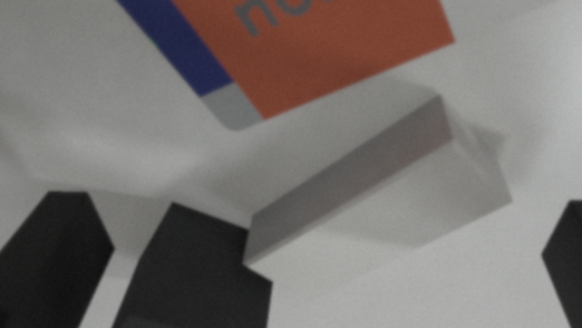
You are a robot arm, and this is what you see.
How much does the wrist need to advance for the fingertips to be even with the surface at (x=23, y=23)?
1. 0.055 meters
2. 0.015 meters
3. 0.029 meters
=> 2.
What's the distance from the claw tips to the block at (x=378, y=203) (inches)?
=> 0.6 inches.
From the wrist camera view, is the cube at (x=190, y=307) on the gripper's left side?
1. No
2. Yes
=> 2.
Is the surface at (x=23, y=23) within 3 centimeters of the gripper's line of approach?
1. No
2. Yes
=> 1.
